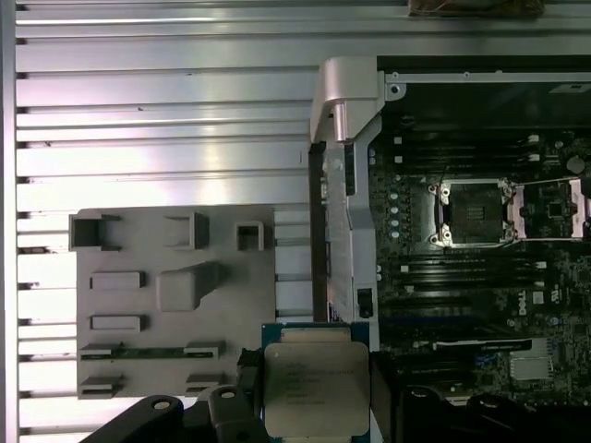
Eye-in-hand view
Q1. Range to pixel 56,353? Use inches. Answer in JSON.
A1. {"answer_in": 15.9}

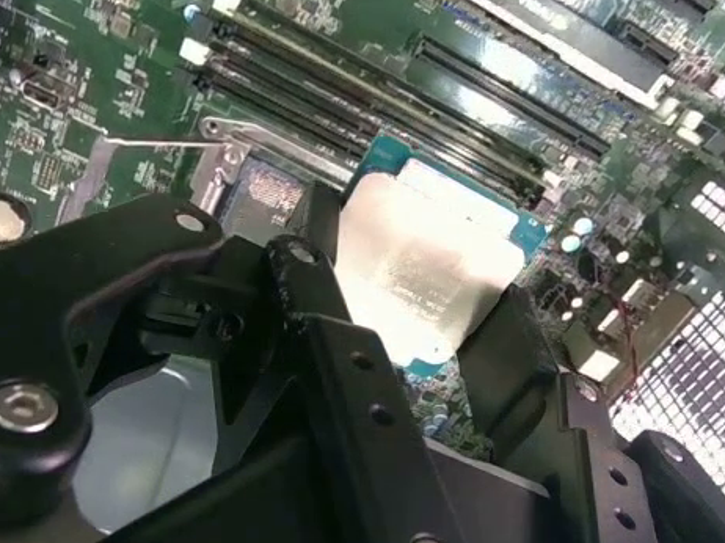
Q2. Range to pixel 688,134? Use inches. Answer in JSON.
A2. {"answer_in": 7.5}

